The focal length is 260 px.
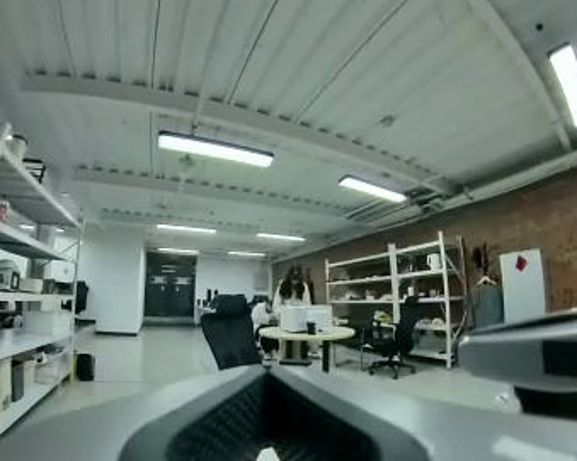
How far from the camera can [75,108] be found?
1.846 meters

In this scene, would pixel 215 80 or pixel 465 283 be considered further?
pixel 465 283

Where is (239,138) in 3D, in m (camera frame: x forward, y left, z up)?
(2.562, 0.500, 0.956)

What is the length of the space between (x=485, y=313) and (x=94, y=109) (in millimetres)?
4696

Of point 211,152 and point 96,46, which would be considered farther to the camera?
point 211,152

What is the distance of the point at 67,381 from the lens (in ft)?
5.978

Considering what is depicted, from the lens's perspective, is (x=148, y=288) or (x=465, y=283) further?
(x=148, y=288)

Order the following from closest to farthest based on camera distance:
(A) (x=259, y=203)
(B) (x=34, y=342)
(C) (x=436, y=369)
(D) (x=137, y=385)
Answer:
(B) (x=34, y=342) < (D) (x=137, y=385) < (C) (x=436, y=369) < (A) (x=259, y=203)

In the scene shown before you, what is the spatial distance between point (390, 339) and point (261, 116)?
303.5cm

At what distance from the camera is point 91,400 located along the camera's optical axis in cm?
159.4

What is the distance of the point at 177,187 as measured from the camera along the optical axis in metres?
3.414

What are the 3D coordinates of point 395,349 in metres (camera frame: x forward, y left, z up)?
(3.014, -1.396, -1.511)

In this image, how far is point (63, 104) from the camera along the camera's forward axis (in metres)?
1.759

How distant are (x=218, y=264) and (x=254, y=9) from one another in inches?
160.87

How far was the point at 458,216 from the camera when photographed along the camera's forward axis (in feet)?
11.618

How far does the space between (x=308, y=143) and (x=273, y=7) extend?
1.256 m

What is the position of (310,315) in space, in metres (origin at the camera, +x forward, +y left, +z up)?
(2.148, -0.196, -0.732)

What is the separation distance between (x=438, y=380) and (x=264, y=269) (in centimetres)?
341.3

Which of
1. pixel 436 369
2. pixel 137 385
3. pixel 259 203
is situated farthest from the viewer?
pixel 259 203

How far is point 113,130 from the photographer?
89.02 inches

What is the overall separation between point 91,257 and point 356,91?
531.3 cm

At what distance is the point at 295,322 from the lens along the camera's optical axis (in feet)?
6.937

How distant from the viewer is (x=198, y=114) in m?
1.914
